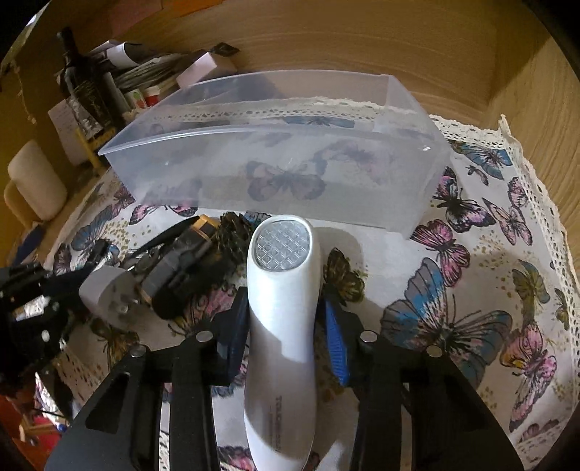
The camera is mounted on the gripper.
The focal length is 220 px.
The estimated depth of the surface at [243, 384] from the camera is 9.8 cm.
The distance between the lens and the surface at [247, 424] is 7.4 cm.
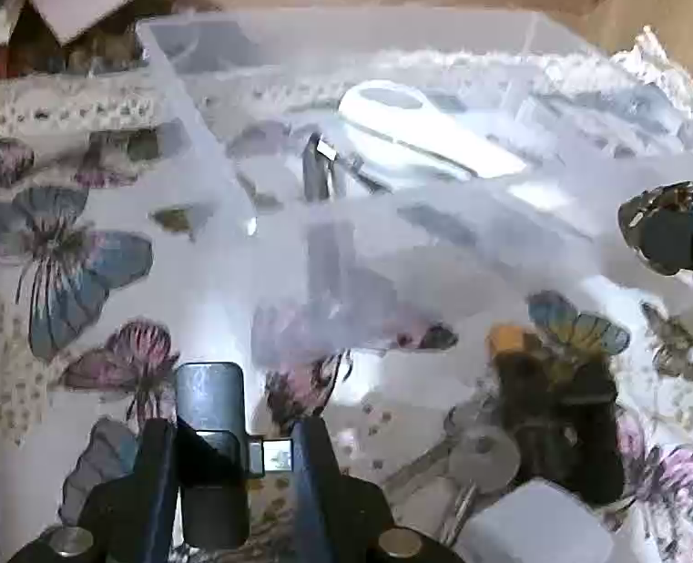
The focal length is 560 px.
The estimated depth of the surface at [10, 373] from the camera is 16.9 cm.
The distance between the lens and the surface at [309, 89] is 33.1 cm.
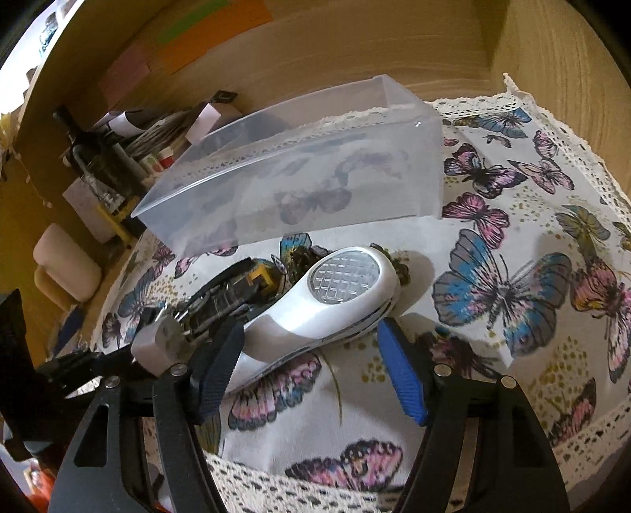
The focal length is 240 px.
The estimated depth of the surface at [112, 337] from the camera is 19.4 cm.
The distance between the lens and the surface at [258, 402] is 11.6 cm.
